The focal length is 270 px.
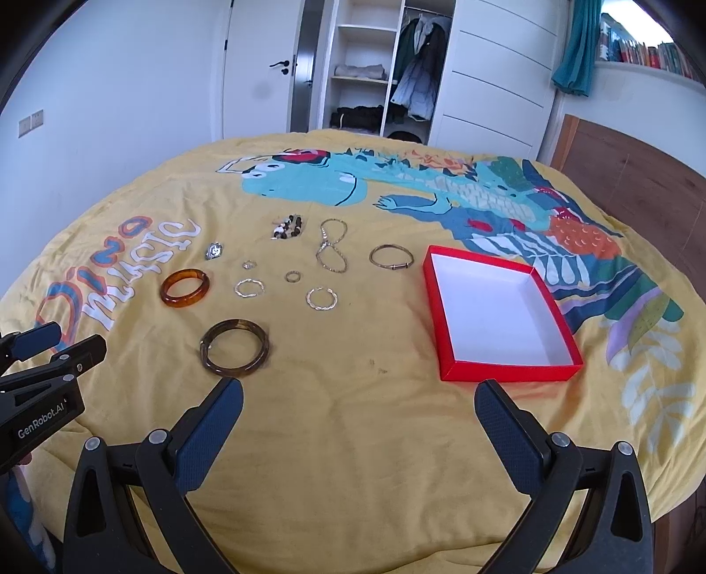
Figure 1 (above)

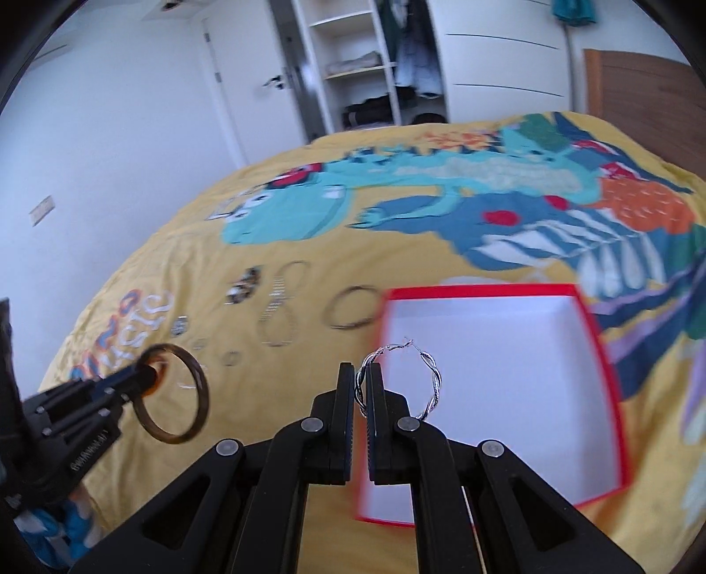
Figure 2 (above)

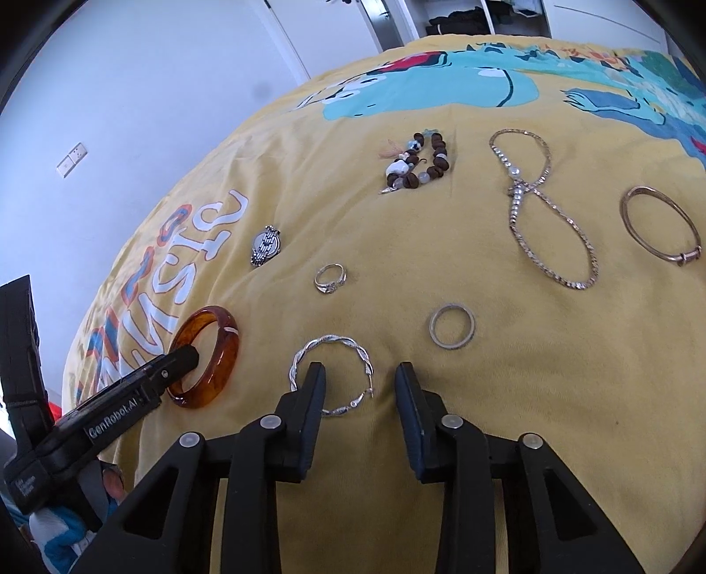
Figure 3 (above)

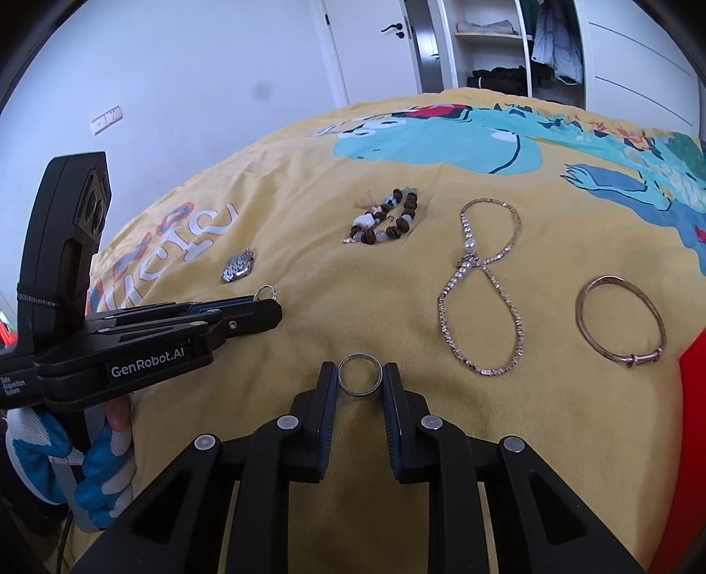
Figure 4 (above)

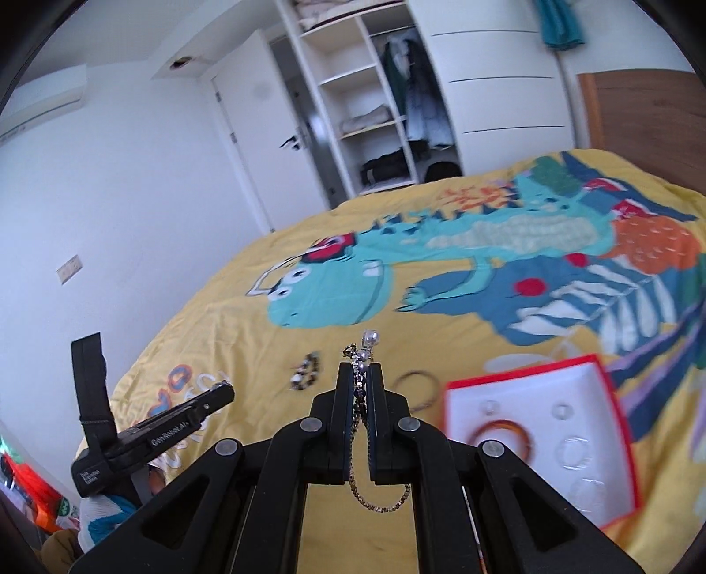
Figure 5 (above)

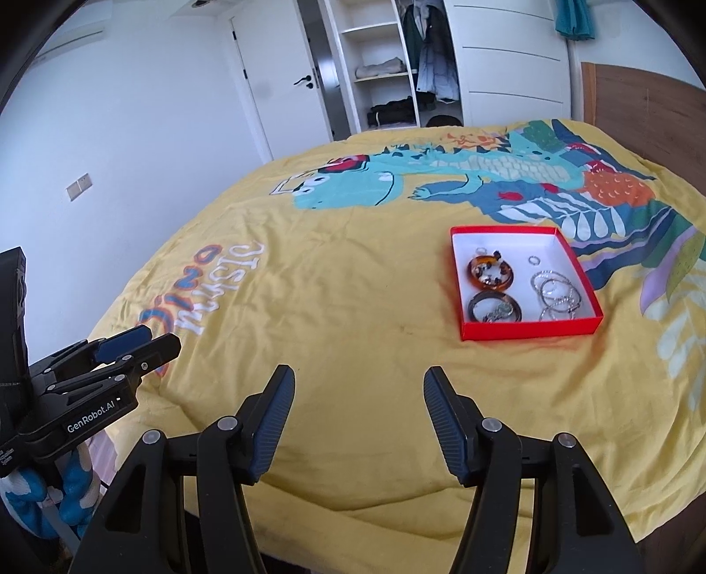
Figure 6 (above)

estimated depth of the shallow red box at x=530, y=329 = 283 mm.
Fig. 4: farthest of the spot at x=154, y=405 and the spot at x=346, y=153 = The spot at x=346, y=153.
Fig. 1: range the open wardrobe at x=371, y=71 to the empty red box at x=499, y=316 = 1681 mm.
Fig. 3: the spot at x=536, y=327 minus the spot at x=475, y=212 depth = -42 mm.
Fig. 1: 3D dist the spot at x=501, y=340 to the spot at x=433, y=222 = 288 mm.
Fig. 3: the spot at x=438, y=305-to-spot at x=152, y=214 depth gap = 387 mm.
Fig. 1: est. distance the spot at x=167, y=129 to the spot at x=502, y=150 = 2343 mm.
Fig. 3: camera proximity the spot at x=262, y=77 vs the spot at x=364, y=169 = The spot at x=364, y=169.
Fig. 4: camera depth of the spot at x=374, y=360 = 127 mm.
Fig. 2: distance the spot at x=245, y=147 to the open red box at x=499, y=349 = 2487 mm.
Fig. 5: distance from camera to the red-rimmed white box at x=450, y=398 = 305 mm.
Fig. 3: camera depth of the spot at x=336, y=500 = 84 mm.
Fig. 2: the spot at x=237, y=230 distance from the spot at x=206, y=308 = 244 mm.
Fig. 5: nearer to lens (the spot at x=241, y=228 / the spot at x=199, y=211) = The spot at x=199, y=211.
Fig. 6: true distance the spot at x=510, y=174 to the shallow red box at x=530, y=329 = 549 mm.
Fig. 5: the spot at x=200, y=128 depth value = 1688 mm.
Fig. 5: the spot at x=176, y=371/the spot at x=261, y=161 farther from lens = The spot at x=261, y=161.
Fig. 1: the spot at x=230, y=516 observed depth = 146 mm.
